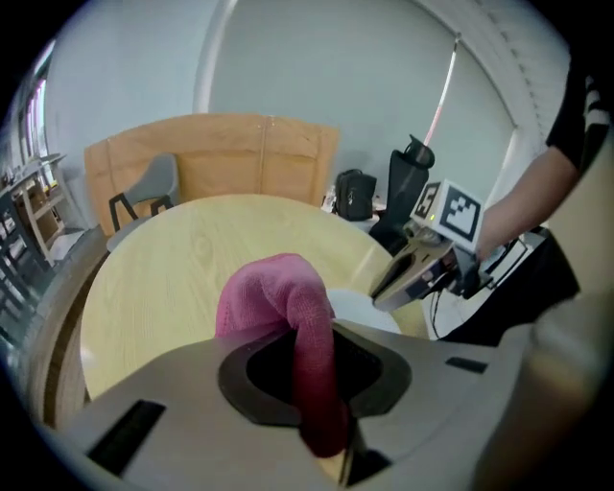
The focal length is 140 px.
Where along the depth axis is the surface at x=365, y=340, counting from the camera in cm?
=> 6.7
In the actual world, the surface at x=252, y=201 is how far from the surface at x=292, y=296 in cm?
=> 38.3
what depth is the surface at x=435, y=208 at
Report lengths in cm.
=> 12.6
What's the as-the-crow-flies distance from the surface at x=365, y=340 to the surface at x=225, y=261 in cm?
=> 22.4
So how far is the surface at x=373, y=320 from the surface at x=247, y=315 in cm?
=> 16.9
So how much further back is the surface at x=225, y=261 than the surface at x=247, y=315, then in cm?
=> 11.9
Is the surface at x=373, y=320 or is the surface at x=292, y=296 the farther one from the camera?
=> surface at x=373, y=320
